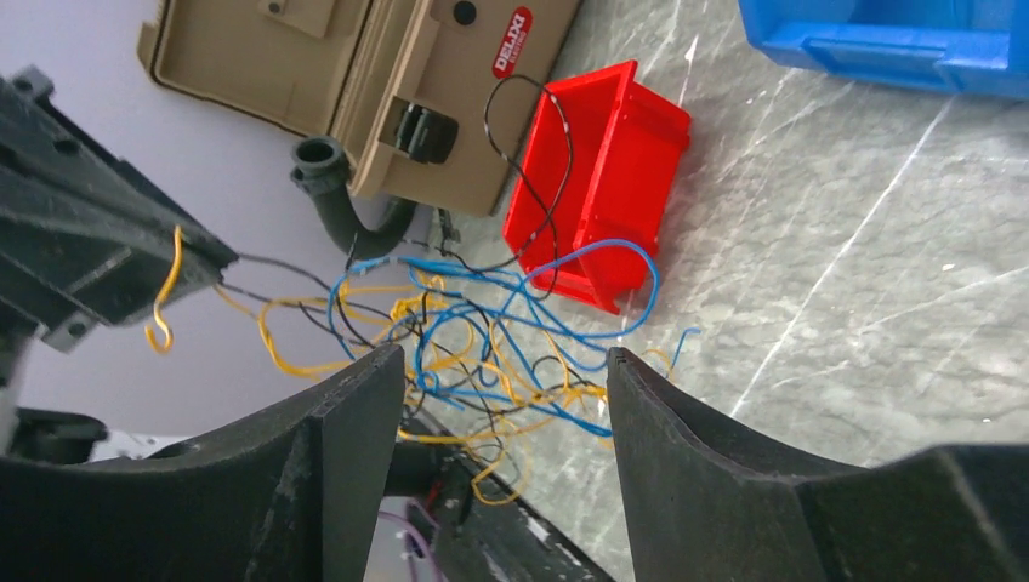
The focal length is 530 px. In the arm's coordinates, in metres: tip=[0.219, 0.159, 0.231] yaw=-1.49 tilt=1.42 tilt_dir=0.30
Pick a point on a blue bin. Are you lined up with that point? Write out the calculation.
Blue bin: at (937, 45)
Spot straight below the gripper: (879, 431)
Error right in the picture ≈ 0.090 m
Error up in the picture ≈ 0.147 m
Picture right, in the arm's axes = (cos(yaw), sin(yaw)) = (cos(-1.49), sin(-1.49)) = (0.081, -0.997)
Picture up, in the arm's axes = (-sin(yaw), cos(yaw)) = (0.997, 0.081)
Move = error right * picture right + error up * picture up = 0.090 * (0.081, -0.997) + 0.147 * (0.997, 0.081) = (0.154, -0.078) m
Target = tip + move = (0.219, 0.159) + (0.154, -0.078) = (0.373, 0.081) m
Distance to move = sqrt(0.154^2 + (-0.078)^2) = 0.173 m
Lined up (within 0.02 m)? 0.173 >= 0.02, so no
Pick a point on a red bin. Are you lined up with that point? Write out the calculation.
Red bin: at (626, 124)
Spot straight below the gripper: (879, 431)
Error right in the picture ≈ -0.079 m
Error up in the picture ≈ 0.222 m
Picture right, in the arm's axes = (cos(yaw), sin(yaw)) = (cos(-1.49), sin(-1.49)) = (0.081, -0.997)
Picture up, in the arm's axes = (-sin(yaw), cos(yaw)) = (0.997, 0.081)
Move = error right * picture right + error up * picture up = -0.079 * (0.081, -0.997) + 0.222 * (0.997, 0.081) = (0.215, 0.097) m
Target = tip + move = (0.219, 0.159) + (0.215, 0.097) = (0.434, 0.256) m
Distance to move = sqrt(0.215^2 + 0.097^2) = 0.236 m
Lined up (within 0.02 m)? 0.236 >= 0.02, so no
